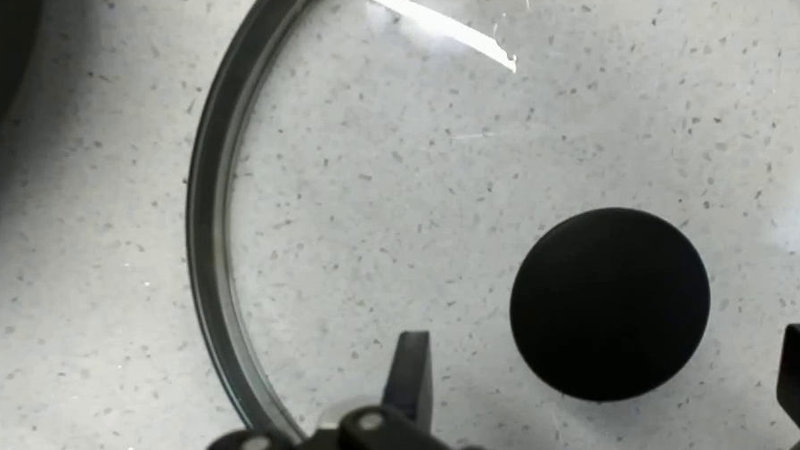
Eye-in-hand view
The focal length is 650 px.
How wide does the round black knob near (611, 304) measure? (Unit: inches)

2.3 inches.

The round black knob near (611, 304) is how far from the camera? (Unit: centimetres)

18.5 centimetres.

